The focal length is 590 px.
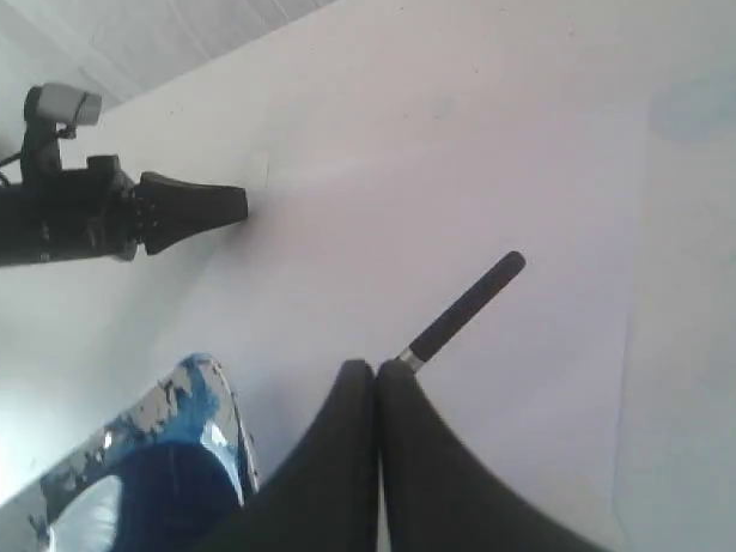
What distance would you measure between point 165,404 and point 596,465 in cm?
23.7

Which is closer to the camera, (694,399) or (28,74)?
(694,399)

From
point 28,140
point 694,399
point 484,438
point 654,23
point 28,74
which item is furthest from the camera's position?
point 28,74

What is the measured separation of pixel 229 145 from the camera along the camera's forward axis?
1.760ft

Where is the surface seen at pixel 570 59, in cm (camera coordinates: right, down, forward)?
(11.7, -12.6, 34.0)

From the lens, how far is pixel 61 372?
0.48 metres

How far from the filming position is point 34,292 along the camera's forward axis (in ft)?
1.98

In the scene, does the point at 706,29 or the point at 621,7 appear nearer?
the point at 706,29

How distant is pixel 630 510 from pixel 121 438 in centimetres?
28.1

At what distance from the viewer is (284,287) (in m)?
0.37

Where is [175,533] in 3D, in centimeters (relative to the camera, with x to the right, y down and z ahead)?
(-9.5, 12.6, 29.8)

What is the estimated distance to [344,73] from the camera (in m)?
0.49

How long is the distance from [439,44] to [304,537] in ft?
1.38

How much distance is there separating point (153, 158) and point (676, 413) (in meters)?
0.56

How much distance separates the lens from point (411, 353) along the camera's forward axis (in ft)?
0.93

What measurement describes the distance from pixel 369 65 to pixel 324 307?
0.776 ft

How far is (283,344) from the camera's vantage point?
1.116 feet

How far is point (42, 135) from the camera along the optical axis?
0.39m

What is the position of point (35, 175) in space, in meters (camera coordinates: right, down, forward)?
(-0.222, -0.067, 0.392)

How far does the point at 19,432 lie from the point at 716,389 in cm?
47.1

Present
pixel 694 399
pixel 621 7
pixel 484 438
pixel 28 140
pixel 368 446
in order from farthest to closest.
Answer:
1. pixel 28 140
2. pixel 621 7
3. pixel 484 438
4. pixel 694 399
5. pixel 368 446

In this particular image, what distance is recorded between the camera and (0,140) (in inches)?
46.39

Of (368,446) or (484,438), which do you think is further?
(484,438)
